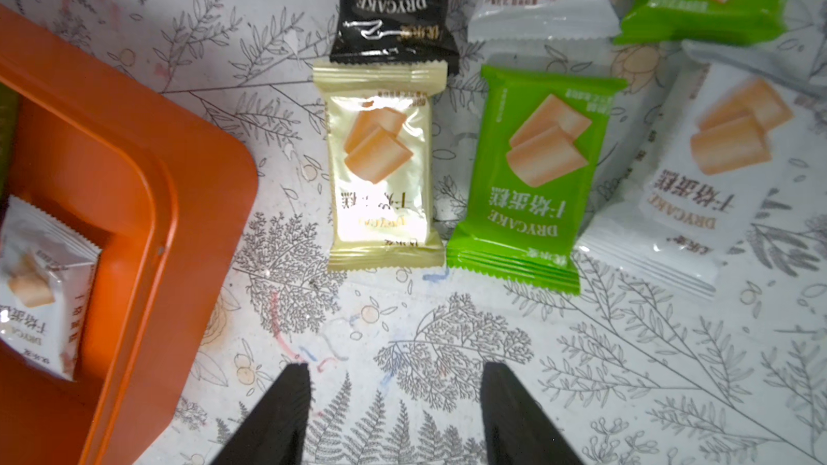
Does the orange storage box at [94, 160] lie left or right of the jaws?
left
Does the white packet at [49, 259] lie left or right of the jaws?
left
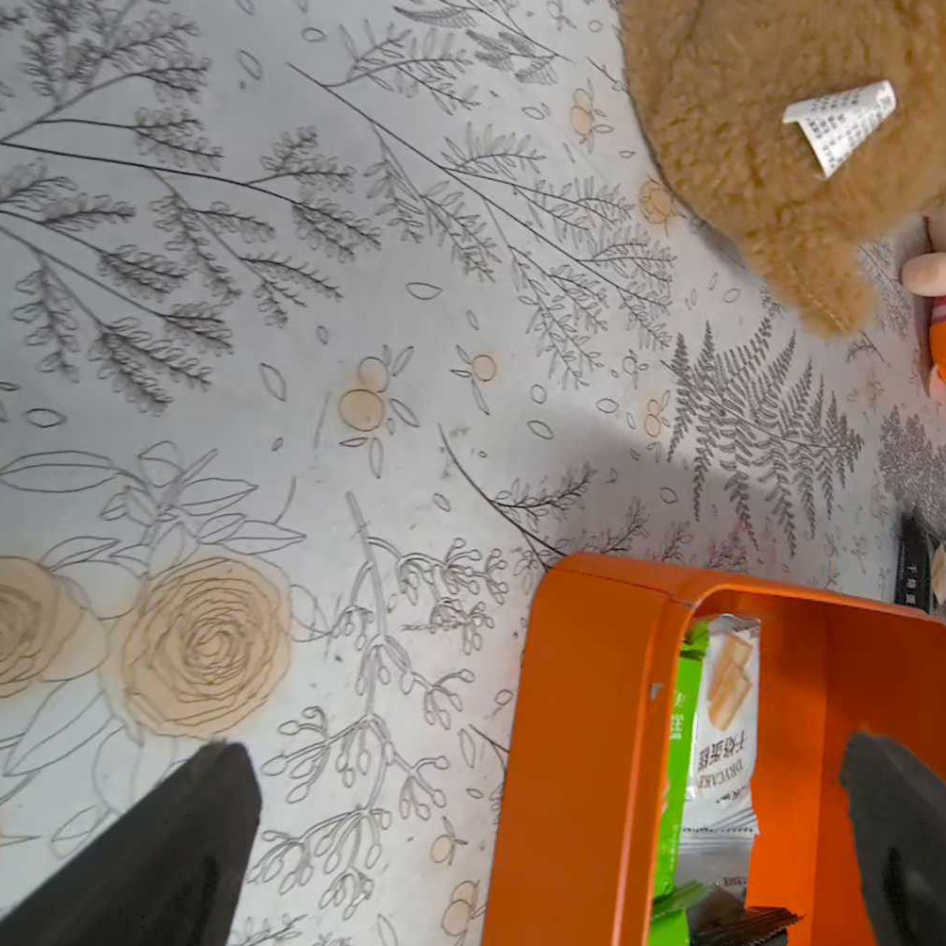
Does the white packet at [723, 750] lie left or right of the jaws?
right
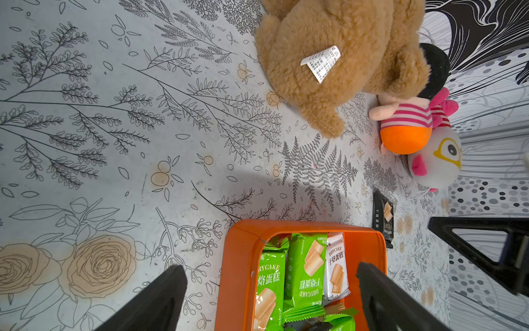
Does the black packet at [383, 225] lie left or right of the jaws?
right
